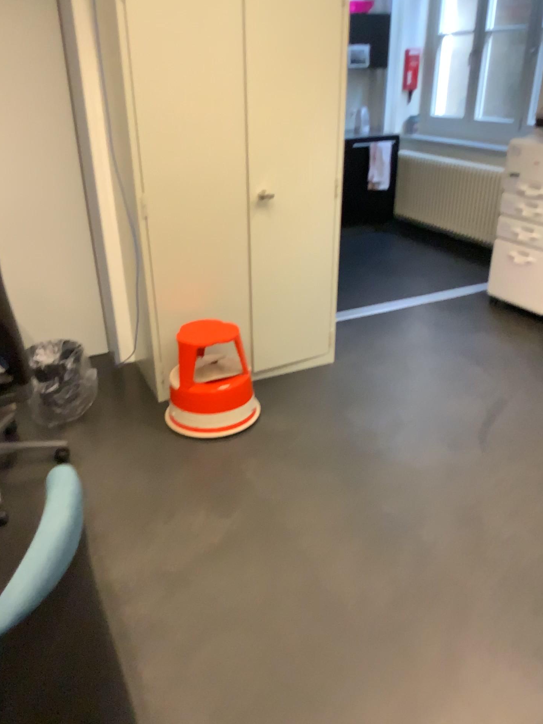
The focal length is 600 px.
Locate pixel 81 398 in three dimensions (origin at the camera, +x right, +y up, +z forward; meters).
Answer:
(-0.89, -0.17, 2.80)

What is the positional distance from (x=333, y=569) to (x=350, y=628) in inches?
9.2

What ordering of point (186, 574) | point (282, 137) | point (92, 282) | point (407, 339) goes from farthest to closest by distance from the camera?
point (407, 339) → point (92, 282) → point (282, 137) → point (186, 574)

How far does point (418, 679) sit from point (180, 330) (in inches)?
63.3

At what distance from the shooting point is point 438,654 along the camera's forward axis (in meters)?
1.65

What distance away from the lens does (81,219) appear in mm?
3109

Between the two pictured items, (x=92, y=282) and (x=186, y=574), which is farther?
(x=92, y=282)

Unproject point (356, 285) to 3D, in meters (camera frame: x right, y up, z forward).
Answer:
(0.62, 0.56, 4.37)

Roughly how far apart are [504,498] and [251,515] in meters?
0.94

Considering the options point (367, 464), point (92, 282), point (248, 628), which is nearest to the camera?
point (248, 628)

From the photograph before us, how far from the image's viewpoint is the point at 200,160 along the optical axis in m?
2.55

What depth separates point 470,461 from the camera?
246 cm

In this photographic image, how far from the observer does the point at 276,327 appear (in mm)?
3060

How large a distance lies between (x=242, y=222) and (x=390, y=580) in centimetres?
167

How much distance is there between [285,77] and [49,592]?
7.72 ft

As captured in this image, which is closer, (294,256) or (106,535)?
(106,535)

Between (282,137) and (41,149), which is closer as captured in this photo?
(282,137)

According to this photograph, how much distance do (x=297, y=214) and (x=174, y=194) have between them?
2.01ft

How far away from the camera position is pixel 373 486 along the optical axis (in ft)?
7.61

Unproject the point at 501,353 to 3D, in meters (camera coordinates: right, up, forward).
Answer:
(1.30, 0.05, 3.37)

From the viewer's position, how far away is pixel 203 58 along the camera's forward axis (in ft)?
7.81

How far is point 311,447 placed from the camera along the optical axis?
101 inches

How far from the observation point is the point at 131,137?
2.38 metres
